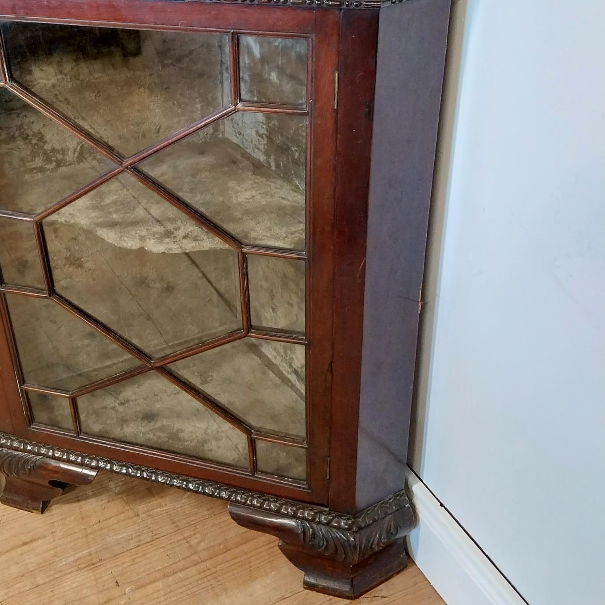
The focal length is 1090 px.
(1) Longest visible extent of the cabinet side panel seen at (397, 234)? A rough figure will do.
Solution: 61 cm
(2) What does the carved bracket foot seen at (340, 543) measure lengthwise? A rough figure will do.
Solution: 25 cm
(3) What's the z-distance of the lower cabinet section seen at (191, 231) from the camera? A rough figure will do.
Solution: 140 cm
